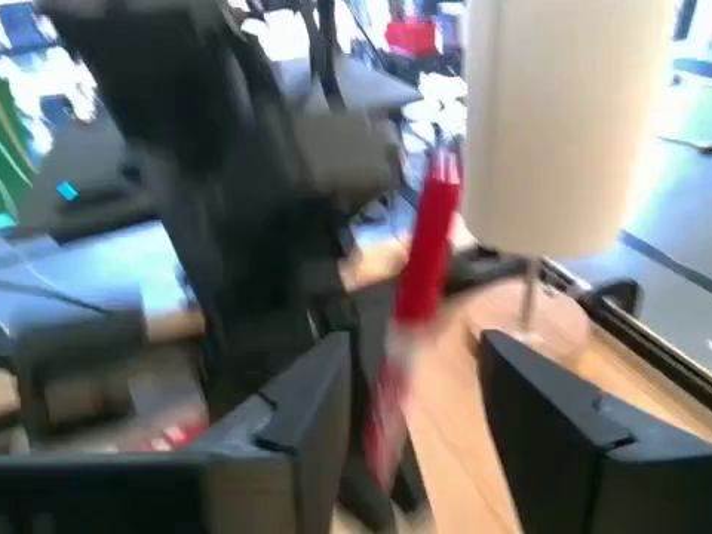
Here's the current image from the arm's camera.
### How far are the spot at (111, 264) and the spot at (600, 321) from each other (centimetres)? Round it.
248 centimetres

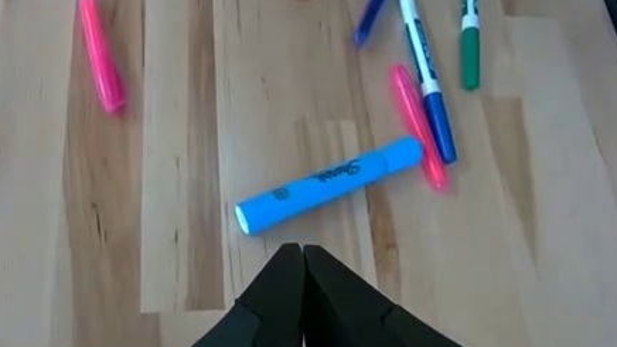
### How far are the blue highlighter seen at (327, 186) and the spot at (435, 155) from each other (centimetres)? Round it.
8 centimetres

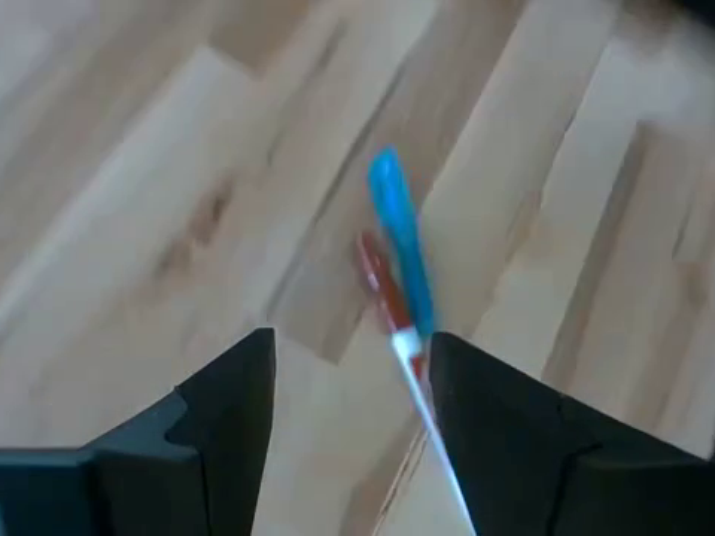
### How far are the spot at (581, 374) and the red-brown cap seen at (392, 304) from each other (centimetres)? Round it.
10 centimetres

